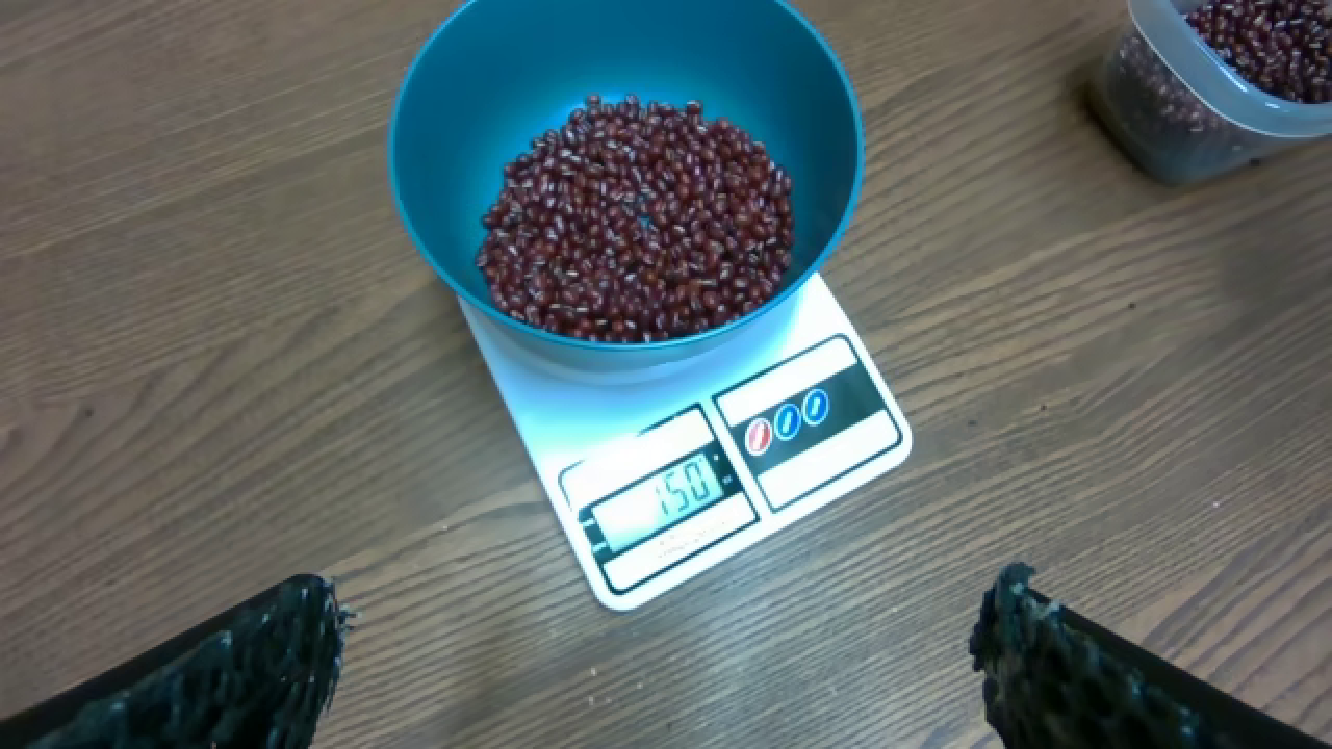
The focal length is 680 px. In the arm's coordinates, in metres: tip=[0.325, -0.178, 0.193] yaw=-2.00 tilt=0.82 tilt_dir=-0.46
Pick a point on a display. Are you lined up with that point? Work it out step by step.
Display: pixel (681, 489)
Going straight down, the gripper lands at: (650, 625)
Offset right in the image ≈ 0.012 m
Offset up in the image ≈ 0.053 m
Image right, in the arm's axes = (cos(yaw), sin(yaw)) = (cos(-2.00), sin(-2.00)) = (-0.416, -0.909)
Image up, in the arm's axes = (-sin(yaw), cos(yaw)) = (0.909, -0.416)
Move = offset right * image right + offset up * image up = 0.012 * (-0.416, -0.909) + 0.053 * (0.909, -0.416) = (0.043, -0.033) m
New position = tip + move = (0.325, -0.178) + (0.043, -0.033) = (0.368, -0.211) m
Distance to move = sqrt(0.043^2 + (-0.033)^2) = 0.054 m
Lined up (within 0.02 m)? 0.054 >= 0.02, so no
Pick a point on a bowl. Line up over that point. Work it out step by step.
Bowl: pixel (510, 65)
Going straight down, the gripper lands at: (650, 625)
Offset right in the image ≈ -0.062 m
Offset up in the image ≈ 0.219 m
Image right, in the arm's axes = (cos(yaw), sin(yaw)) = (cos(-2.00), sin(-2.00)) = (-0.416, -0.909)
Image up, in the arm's axes = (-sin(yaw), cos(yaw)) = (0.909, -0.416)
Move = offset right * image right + offset up * image up = -0.062 * (-0.416, -0.909) + 0.219 * (0.909, -0.416) = (0.225, -0.035) m
New position = tip + move = (0.325, -0.178) + (0.225, -0.035) = (0.550, -0.213) m
Distance to move = sqrt(0.225^2 + (-0.035)^2) = 0.228 m
Lined up before moving (within 0.02 m)? 0.228 >= 0.02, so no
